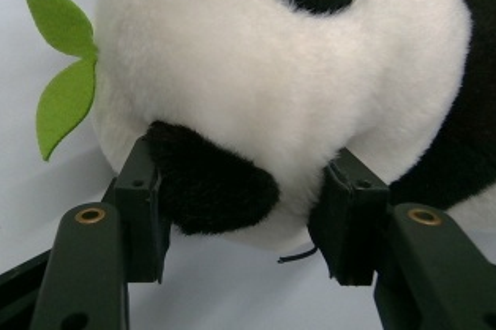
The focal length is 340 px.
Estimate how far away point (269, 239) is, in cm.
9.6
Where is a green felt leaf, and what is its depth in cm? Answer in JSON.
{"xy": [67, 101], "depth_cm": 11.4}
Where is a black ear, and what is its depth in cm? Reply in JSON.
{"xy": [210, 188], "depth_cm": 8.4}
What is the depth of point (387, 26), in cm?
8.1
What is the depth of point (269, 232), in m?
0.09
